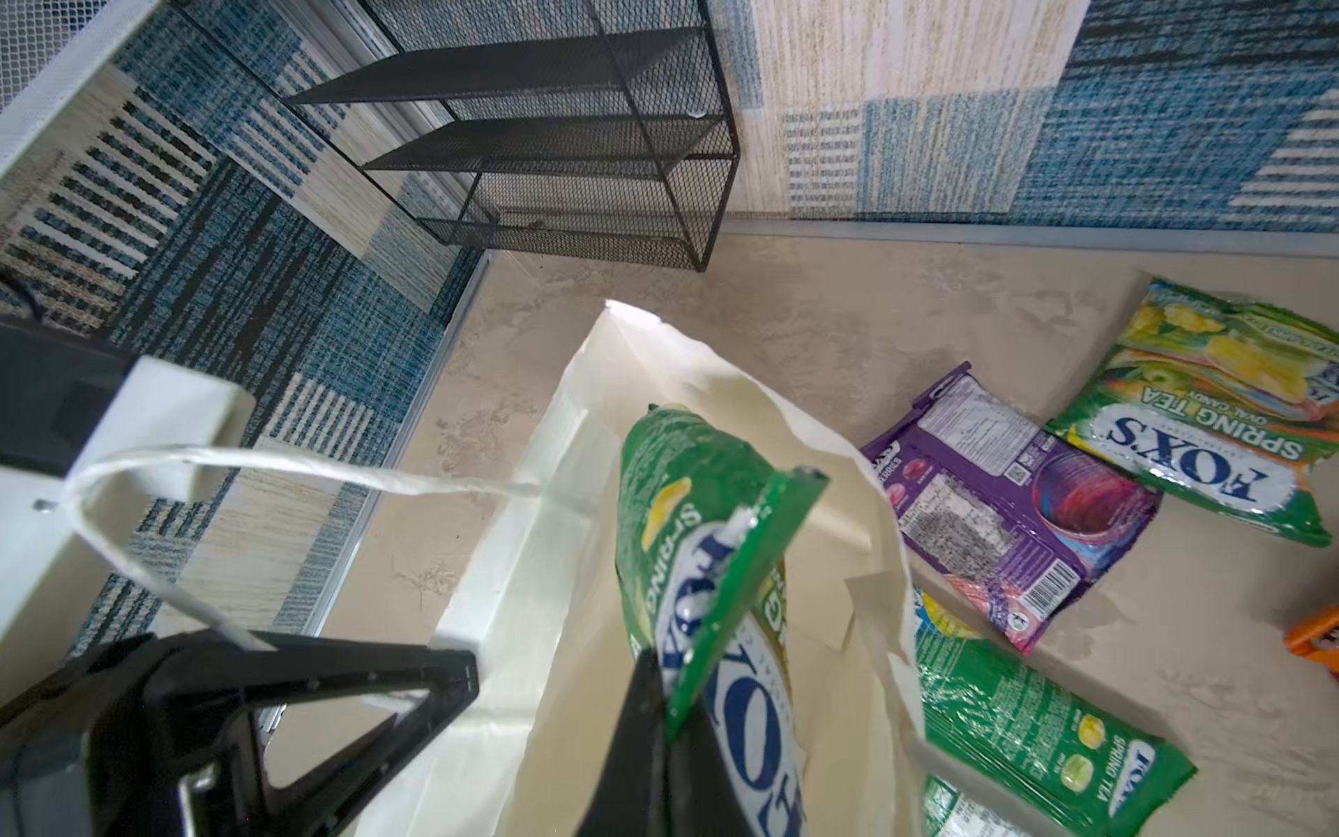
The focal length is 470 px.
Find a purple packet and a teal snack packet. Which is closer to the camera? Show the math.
Purple packet: at (1020, 515), depth ≈ 31.3 cm
Teal snack packet: at (1095, 771), depth ≈ 25.8 cm
Comparison: 25.8 < 31.3
Answer: teal snack packet
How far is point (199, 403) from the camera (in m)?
0.12
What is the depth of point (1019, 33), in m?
0.32
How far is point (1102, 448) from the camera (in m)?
0.32
